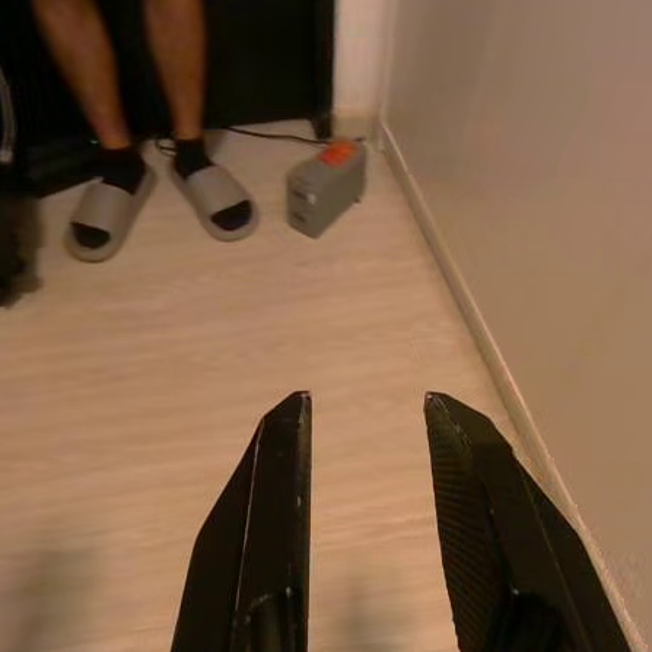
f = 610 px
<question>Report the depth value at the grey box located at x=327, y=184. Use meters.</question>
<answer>1.089 meters</answer>
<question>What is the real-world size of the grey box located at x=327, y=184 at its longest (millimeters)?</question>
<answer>197 millimeters</answer>
